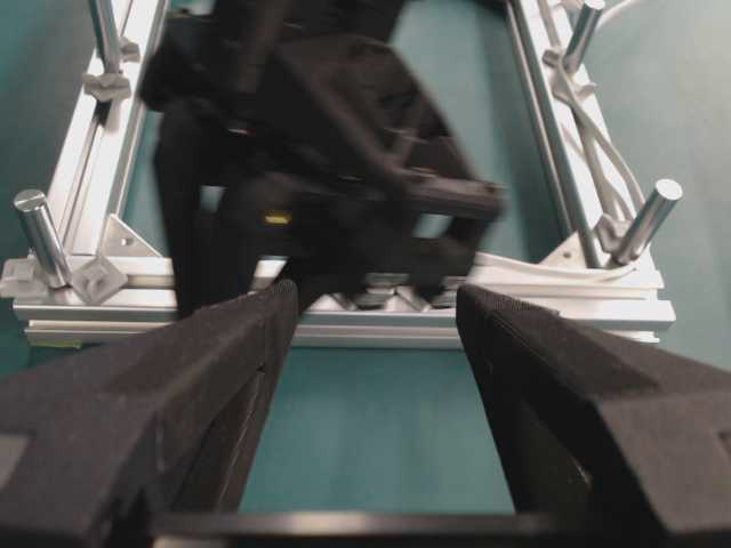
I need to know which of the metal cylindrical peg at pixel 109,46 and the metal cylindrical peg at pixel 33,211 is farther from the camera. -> metal cylindrical peg at pixel 109,46
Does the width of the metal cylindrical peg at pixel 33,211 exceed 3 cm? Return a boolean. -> False
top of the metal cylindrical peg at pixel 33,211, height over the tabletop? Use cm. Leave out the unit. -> 7.9
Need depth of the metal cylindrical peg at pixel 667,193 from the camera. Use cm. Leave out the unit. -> 32.0
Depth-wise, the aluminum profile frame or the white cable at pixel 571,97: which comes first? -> aluminum profile frame
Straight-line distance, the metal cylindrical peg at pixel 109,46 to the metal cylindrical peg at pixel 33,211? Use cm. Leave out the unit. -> 15.5
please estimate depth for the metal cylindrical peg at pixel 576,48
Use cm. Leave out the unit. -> 42.9
